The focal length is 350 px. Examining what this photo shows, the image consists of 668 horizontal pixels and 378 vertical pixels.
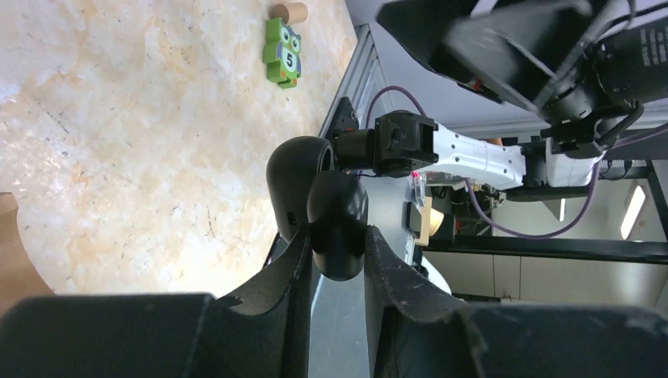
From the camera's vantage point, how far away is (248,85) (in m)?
0.38

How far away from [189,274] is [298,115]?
0.25 m

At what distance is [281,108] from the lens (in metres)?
0.43

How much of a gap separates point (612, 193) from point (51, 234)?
5224 mm

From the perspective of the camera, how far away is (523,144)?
0.57 meters

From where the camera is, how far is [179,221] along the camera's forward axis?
11.64 inches

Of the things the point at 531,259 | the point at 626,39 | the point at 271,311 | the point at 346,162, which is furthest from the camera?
the point at 531,259

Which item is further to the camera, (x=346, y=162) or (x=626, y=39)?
(x=346, y=162)

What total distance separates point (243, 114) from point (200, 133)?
6.4 centimetres

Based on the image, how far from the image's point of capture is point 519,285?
4.10 m

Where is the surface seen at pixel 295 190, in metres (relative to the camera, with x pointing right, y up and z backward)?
(-0.015, -0.001, -0.137)

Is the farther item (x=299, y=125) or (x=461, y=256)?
(x=461, y=256)

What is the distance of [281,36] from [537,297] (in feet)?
15.13

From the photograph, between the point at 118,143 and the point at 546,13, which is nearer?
the point at 546,13

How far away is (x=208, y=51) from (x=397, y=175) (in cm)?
28.4

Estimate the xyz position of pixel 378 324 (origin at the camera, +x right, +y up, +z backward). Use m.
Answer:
(0.012, -0.037, -0.094)

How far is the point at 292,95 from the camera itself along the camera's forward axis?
45.6 centimetres

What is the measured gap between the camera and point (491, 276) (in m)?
4.20

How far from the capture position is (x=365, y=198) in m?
0.13

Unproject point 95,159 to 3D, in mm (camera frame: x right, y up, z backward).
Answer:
(-160, 20, -235)

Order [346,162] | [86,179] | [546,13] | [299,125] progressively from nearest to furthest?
[546,13] < [86,179] < [299,125] < [346,162]

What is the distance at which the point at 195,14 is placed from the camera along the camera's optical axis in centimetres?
31.3

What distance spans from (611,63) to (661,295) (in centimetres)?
482.2
